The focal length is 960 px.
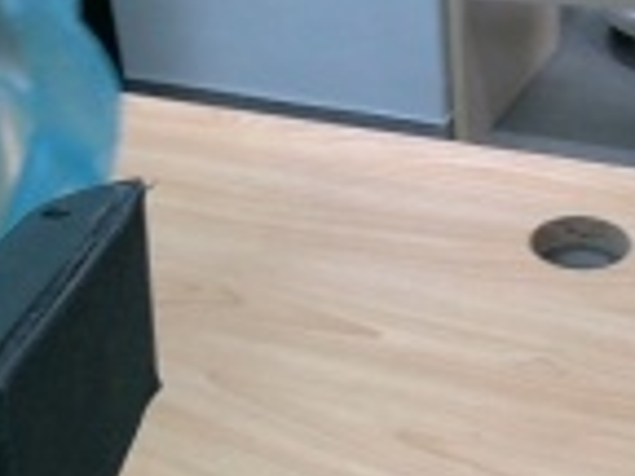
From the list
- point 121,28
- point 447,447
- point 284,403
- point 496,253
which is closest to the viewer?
point 447,447

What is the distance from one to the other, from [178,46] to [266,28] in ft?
0.772

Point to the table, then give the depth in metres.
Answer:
(579,240), 0.474 metres

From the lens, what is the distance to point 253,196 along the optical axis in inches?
21.74

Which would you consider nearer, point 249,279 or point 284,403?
point 284,403

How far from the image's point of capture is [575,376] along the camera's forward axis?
1.283 ft

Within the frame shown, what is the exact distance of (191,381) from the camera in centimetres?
41.8

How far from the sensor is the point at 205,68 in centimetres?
199.9

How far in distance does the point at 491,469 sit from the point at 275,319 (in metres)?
0.134

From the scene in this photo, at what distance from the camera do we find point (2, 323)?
0.074 meters

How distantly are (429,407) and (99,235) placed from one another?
1.019 ft

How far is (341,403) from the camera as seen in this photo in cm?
39.5

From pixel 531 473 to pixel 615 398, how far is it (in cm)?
5.3

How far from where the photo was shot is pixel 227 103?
2024 millimetres

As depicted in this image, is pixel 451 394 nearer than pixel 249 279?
Yes

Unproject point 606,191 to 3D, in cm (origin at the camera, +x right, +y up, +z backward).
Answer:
(15.8, 2.5, -51.2)

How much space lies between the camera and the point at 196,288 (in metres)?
0.477

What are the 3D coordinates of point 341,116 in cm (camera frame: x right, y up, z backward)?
(5.1, 24.1, -188.9)
